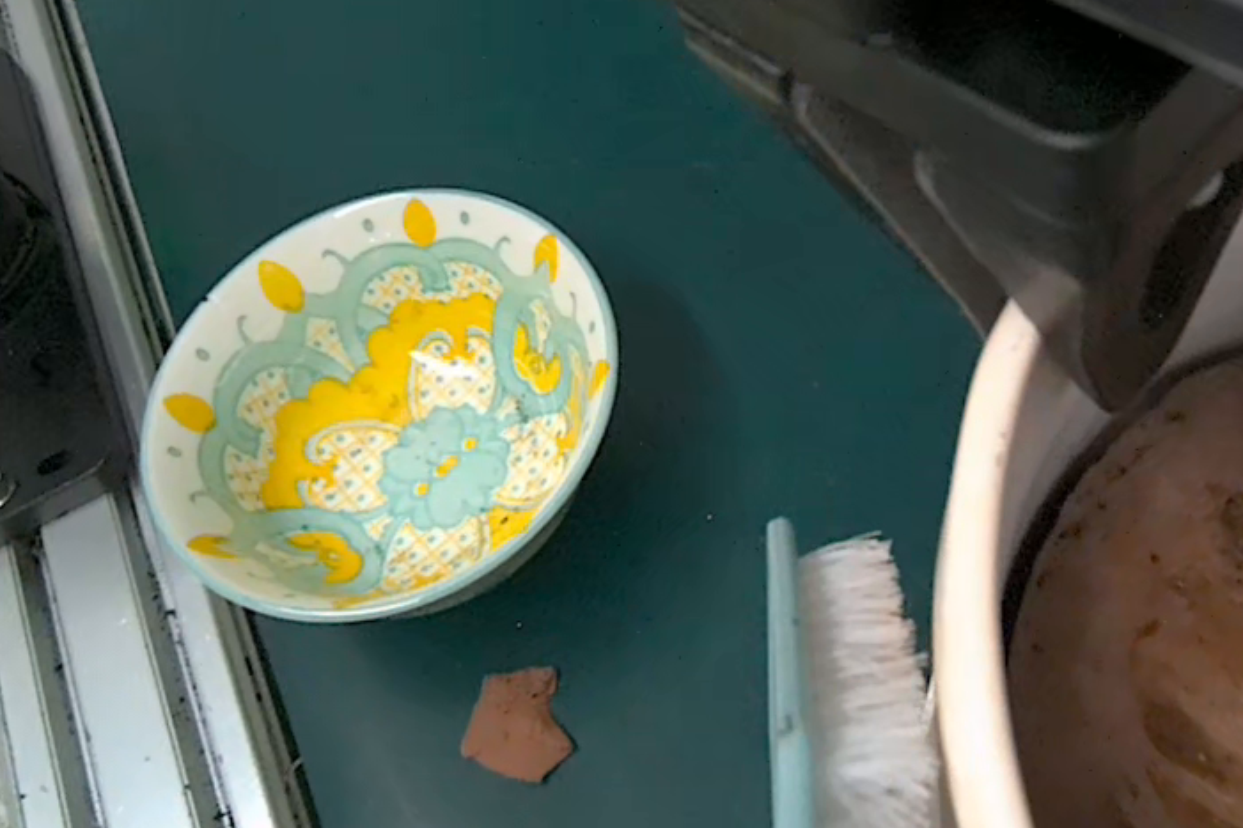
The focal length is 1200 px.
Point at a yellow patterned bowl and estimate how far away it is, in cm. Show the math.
Location: (380, 398)
Opposite edges: (193, 313), (566, 499)
Span in the image = √((566 − 193)² + (499 − 313)²) = 417 px
Actual span ≈ 11.8 cm
Depth = focal length × actual span / span in the image = 1200 × 11.8 / 417 = 34.0 cm
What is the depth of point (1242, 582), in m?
0.205
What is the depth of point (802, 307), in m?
0.387
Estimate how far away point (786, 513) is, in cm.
35.0
